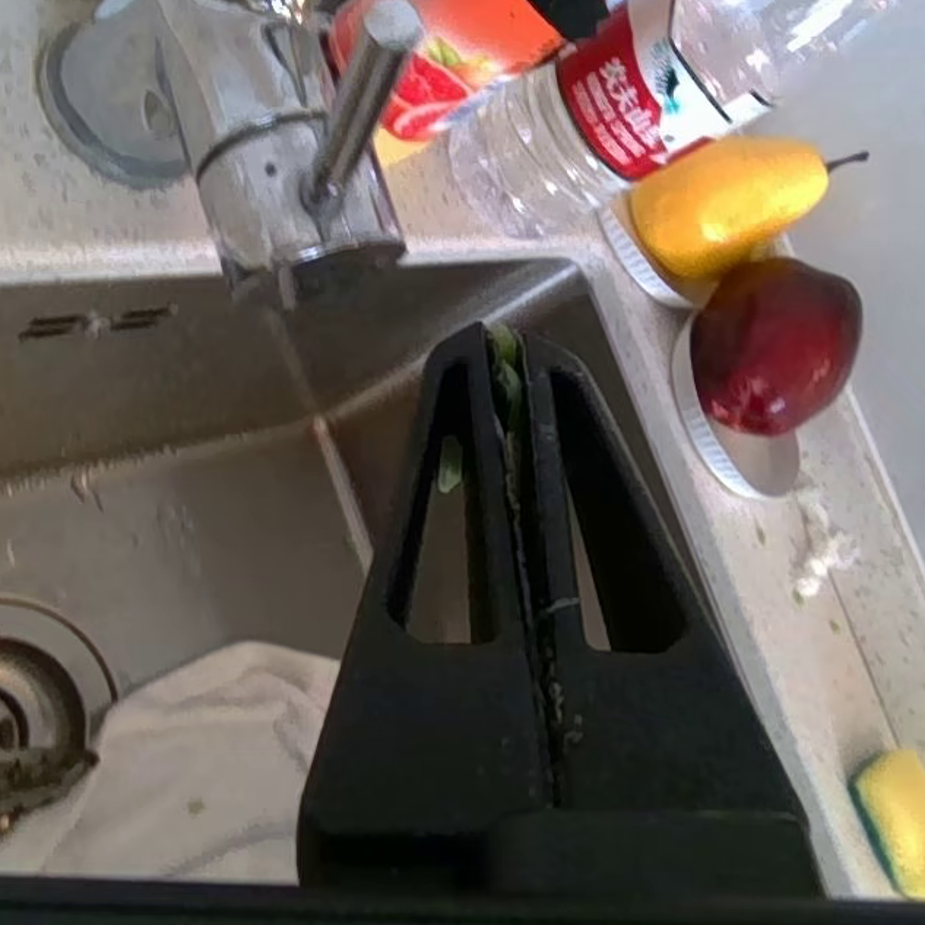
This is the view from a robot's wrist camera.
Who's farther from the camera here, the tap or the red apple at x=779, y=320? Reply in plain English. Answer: Ranking the tap and the red apple at x=779, y=320 by depth, the farther comes out as the red apple.
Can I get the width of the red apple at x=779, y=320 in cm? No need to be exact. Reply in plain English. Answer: The red apple at x=779, y=320 is approximately 8 centimeters in width.
